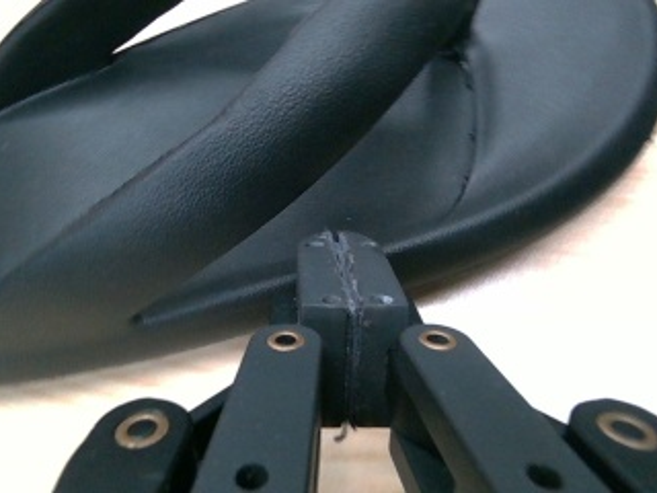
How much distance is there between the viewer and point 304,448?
51 millimetres

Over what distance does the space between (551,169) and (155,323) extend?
0.100 meters

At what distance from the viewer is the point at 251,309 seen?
9.6 centimetres

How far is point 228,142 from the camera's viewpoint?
78 millimetres

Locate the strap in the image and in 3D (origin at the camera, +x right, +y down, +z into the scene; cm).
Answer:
(276,124), at (-1.0, -2.3, 8.2)

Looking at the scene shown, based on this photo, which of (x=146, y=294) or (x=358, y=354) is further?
(x=146, y=294)

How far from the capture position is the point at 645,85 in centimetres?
13.9

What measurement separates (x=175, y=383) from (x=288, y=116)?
88 millimetres

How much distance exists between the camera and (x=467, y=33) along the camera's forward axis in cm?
15.4

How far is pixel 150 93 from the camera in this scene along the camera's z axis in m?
0.157

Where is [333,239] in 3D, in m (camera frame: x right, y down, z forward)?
(0.001, -0.002, 0.110)

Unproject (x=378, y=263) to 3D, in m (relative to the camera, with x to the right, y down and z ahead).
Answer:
(0.010, 0.004, 0.091)

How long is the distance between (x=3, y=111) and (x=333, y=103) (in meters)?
0.142

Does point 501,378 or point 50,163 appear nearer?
point 501,378

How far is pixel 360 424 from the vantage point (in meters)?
0.082

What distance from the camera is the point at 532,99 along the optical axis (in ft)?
0.427

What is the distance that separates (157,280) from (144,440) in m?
0.052

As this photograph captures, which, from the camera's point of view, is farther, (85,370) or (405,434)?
(85,370)
